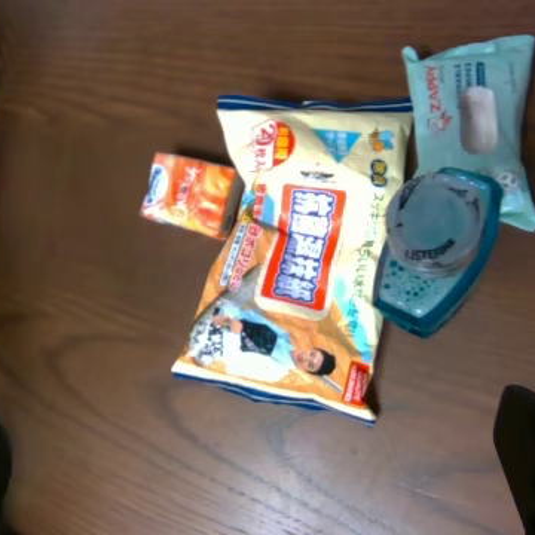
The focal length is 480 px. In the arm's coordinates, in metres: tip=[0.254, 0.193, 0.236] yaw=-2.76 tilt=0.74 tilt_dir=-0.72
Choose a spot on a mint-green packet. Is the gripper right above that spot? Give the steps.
Mint-green packet: at (468, 83)
Spot straight below the gripper: (379, 394)
Offset right in the picture ≈ 0.067 m
Offset up in the picture ≈ 0.186 m
Picture right, in the arm's axes = (cos(yaw), sin(yaw)) = (cos(-2.76), sin(-2.76)) = (-0.928, -0.372)
Picture up, in the arm's axes = (-sin(yaw), cos(yaw)) = (0.372, -0.928)
Move = offset right * picture right + offset up * picture up = 0.067 * (-0.928, -0.372) + 0.186 * (0.372, -0.928) = (0.007, -0.198) m
Target = tip + move = (0.254, 0.193) + (0.007, -0.198) = (0.261, -0.005) m
Length of the move = sqrt(0.007^2 + (-0.198)^2) = 0.198 m
Lined up (within 0.02 m)? 0.198 >= 0.02, so no
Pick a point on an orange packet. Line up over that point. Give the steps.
Orange packet: at (190, 199)
Spot straight below the gripper: (379, 394)
Offset right in the picture ≈ -0.126 m
Offset up in the picture ≈ 0.139 m
Picture right, in the arm's axes = (cos(yaw), sin(yaw)) = (cos(-2.76), sin(-2.76)) = (-0.928, -0.372)
Picture up, in the arm's axes = (-sin(yaw), cos(yaw)) = (0.372, -0.928)
Move = offset right * picture right + offset up * picture up = -0.126 * (-0.928, -0.372) + 0.139 * (0.372, -0.928) = (0.169, -0.082) m
Target = tip + move = (0.254, 0.193) + (0.169, -0.082) = (0.423, 0.111) m
Length of the move = sqrt(0.169^2 + (-0.082)^2) = 0.188 m
Already lined up (within 0.02 m)? 0.188 >= 0.02, so no
